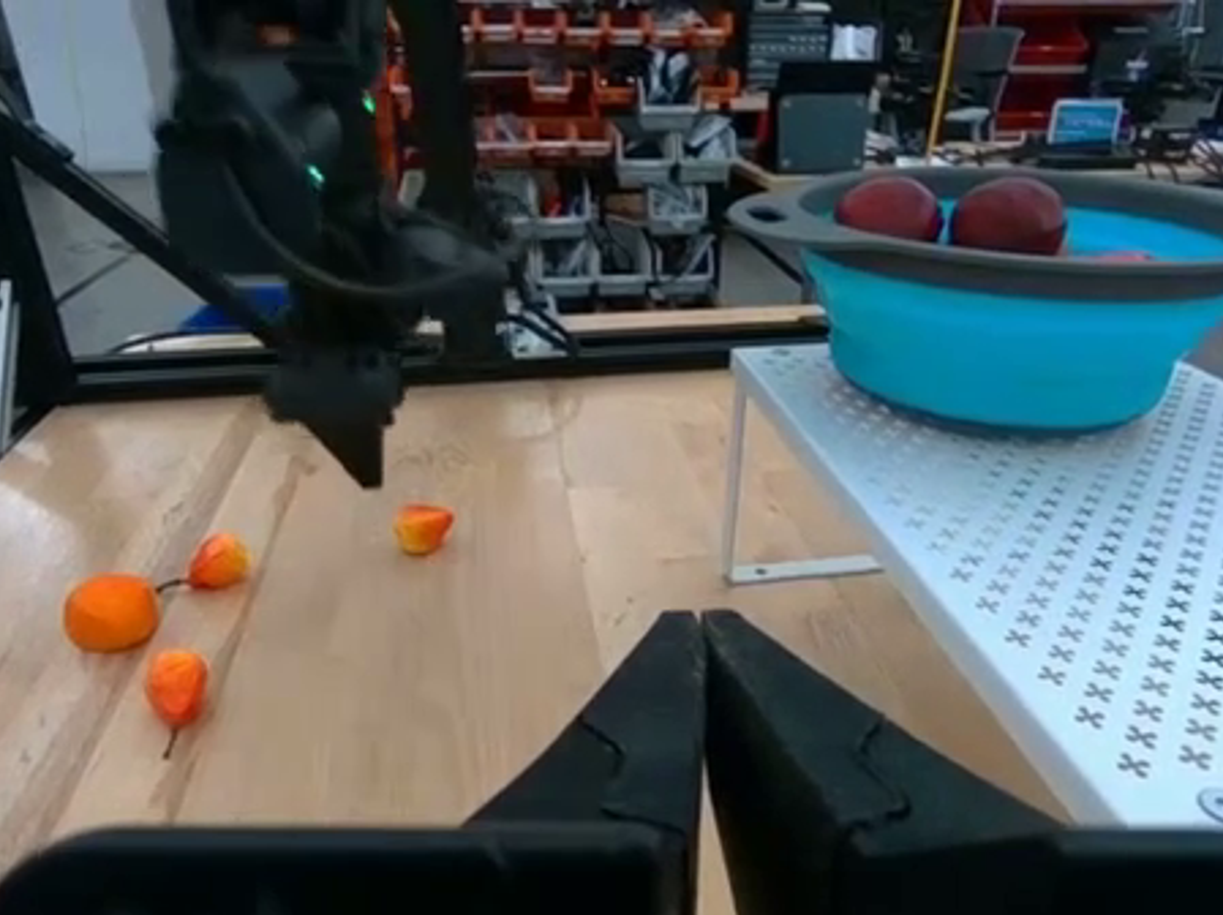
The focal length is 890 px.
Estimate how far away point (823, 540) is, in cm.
55.4
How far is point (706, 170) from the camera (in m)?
2.31
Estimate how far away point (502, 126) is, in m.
2.32
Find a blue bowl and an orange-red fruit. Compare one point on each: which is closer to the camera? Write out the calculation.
Blue bowl: pixel (995, 339), depth: about 31.9 cm
Orange-red fruit: pixel (110, 603), depth: about 45.6 cm
Compare the depths: 31.9 < 45.6
Closer to the camera: blue bowl
